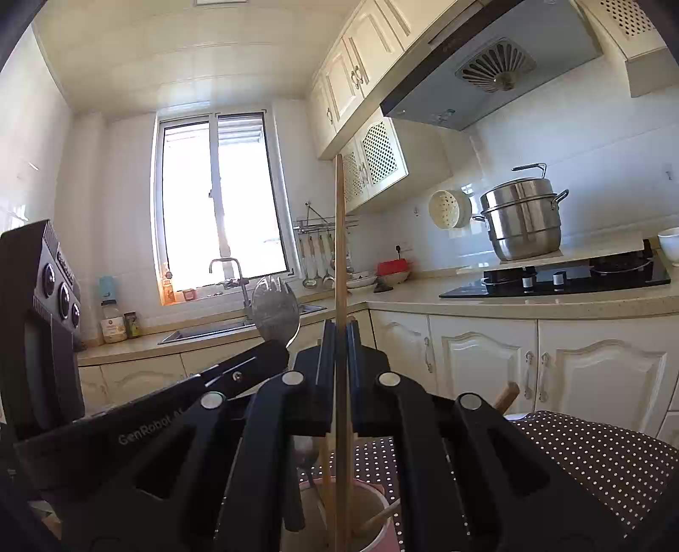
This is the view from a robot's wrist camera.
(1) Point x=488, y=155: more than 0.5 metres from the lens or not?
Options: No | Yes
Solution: Yes
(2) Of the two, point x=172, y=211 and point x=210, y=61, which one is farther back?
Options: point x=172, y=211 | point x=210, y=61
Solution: point x=172, y=211
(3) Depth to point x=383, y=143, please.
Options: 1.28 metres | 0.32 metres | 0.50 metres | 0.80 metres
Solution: 1.28 metres
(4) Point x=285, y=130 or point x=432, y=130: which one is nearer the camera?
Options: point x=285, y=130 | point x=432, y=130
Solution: point x=432, y=130
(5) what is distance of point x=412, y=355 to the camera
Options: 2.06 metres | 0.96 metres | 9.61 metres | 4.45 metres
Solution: 0.96 metres
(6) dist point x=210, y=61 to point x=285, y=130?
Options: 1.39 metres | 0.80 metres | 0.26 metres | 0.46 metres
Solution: 0.80 metres
